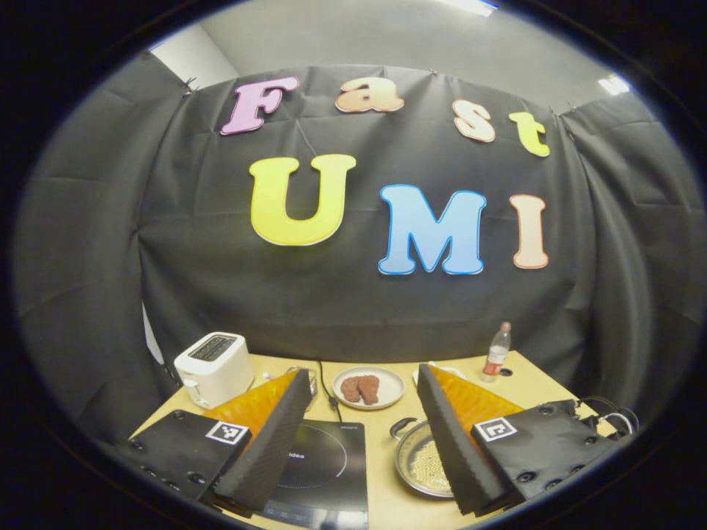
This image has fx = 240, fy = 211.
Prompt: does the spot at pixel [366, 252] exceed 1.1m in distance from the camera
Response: no

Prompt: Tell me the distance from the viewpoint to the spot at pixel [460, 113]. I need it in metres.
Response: 0.705m

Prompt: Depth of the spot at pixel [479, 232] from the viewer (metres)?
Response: 0.750m

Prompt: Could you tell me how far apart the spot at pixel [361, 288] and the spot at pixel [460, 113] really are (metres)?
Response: 0.910m

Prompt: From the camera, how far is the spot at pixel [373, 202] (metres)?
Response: 0.742m

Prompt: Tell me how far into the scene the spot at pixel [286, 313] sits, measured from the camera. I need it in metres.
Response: 0.785m

